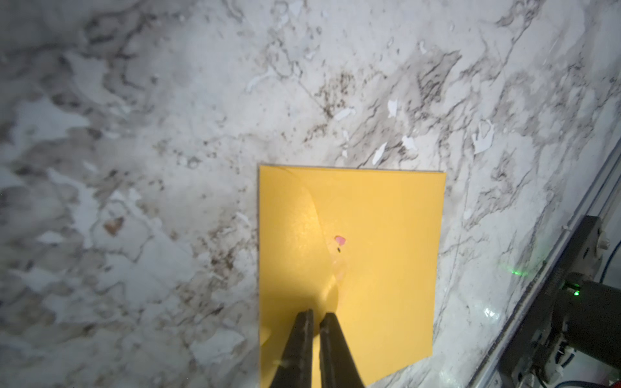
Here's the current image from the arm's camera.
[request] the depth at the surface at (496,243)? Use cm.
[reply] In this image, the depth of the surface at (496,243) is roughly 15.8 cm.
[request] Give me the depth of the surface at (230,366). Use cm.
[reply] The range from the camera to the surface at (230,366) is 8.0 cm.
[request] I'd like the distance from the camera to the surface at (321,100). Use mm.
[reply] From where the picture was taken, the surface at (321,100) is about 84 mm away.
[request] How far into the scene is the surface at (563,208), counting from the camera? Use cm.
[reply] In this image, the depth of the surface at (563,208) is roughly 21.0 cm.
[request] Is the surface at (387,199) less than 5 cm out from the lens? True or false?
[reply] False
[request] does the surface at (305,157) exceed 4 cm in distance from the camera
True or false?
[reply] True
